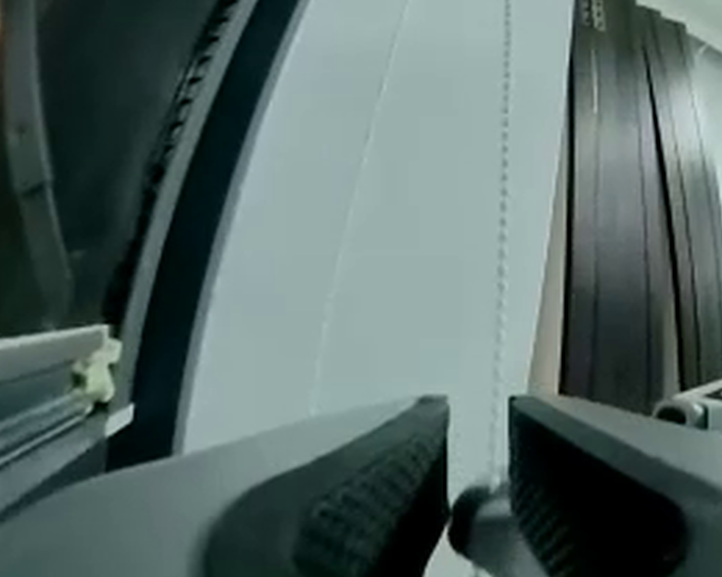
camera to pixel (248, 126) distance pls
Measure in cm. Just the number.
26.9
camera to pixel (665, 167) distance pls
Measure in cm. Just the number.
49.9
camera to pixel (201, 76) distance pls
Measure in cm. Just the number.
23.1
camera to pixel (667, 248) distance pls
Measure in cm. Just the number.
50.0
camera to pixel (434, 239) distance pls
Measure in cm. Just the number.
31.2
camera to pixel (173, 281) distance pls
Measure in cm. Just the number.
26.7
